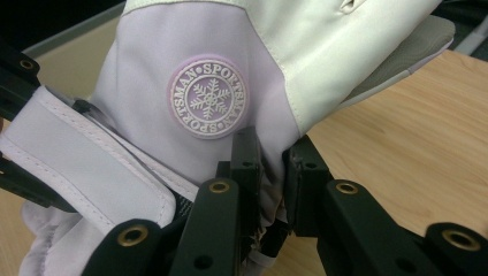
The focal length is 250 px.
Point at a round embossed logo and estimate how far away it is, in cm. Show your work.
Pixel: (208, 98)
Opposite edges: (181, 69), (236, 125)
Span in pixels = √((236 − 181)² + (125 − 69)²) = 78 px
Actual span ≈ 2.7 cm
Depth = focal length × actual span ÷ span in pixels = 250 × 2.7 ÷ 78 = 8.7 cm
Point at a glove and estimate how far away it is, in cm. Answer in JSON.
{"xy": [221, 66], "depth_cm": 8.6}
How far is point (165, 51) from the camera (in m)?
0.084
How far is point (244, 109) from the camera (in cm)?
9.1
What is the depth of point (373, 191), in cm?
23.9
